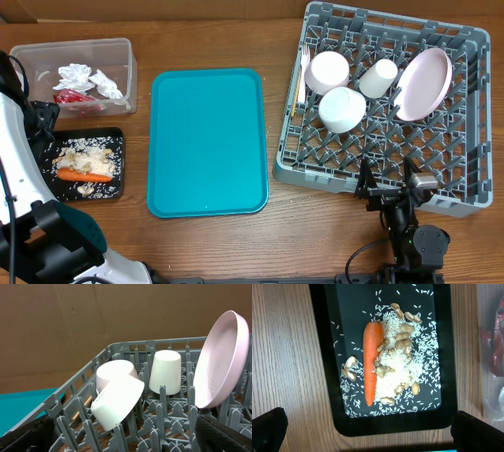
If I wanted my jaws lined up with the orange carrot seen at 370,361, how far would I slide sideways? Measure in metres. 0.002 to the right
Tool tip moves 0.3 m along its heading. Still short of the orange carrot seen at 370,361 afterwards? no
